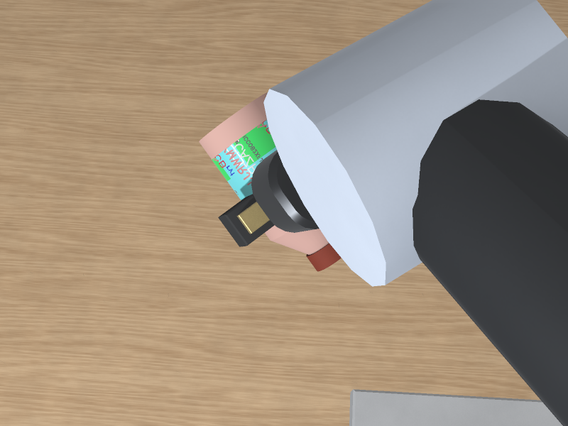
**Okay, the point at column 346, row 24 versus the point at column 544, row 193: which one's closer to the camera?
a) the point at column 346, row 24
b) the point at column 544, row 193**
b

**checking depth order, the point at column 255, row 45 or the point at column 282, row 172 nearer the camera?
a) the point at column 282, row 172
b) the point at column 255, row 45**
a

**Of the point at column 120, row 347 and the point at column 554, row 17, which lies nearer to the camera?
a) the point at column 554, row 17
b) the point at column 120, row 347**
b

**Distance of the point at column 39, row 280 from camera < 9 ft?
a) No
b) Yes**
b

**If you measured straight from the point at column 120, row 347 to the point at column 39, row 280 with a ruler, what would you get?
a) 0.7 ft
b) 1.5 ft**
a

